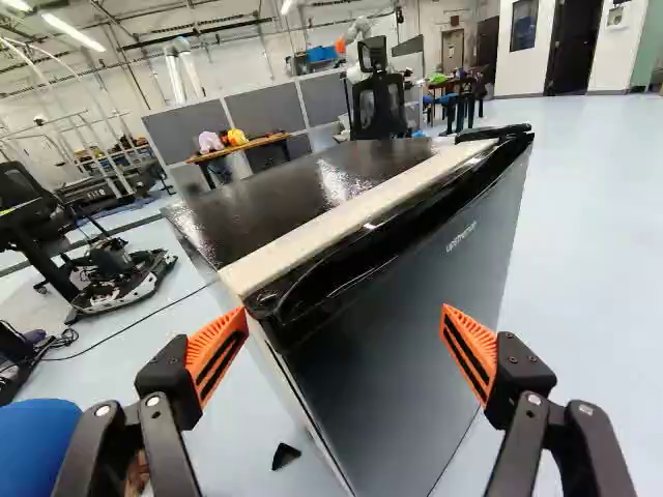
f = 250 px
the surface at [135, 32] → the door at pixel [415, 321] length: 6.68 meters.
estimated 3D distance, the surface at [147, 343] to the surface at [108, 354]: 0.23 meters.
the surface at [492, 163] depth estimate: 0.32 meters.
